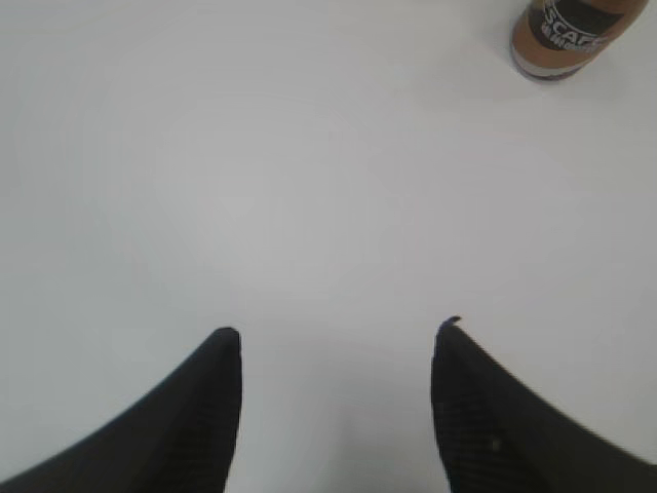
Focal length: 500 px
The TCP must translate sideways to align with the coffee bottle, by 5.4 in right.
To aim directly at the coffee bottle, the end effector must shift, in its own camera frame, up.
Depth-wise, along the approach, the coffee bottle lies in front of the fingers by 9.2 in.
